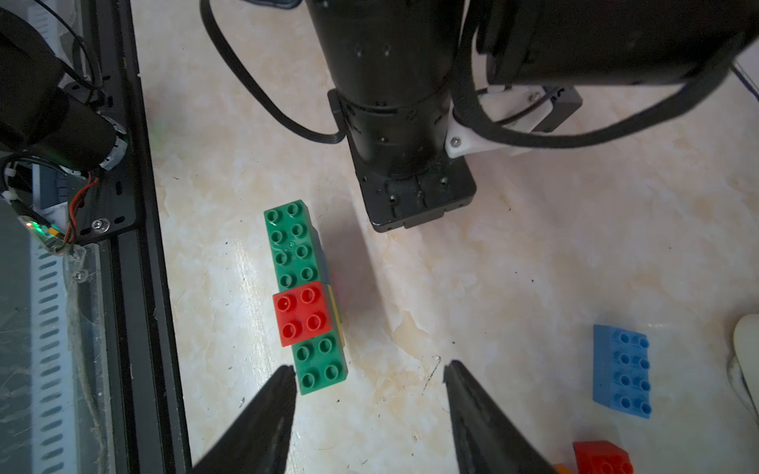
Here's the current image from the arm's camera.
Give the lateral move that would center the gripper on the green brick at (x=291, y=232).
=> 6.2cm to the left
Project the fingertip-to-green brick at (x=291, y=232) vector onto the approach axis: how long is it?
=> Roughly 11.5cm
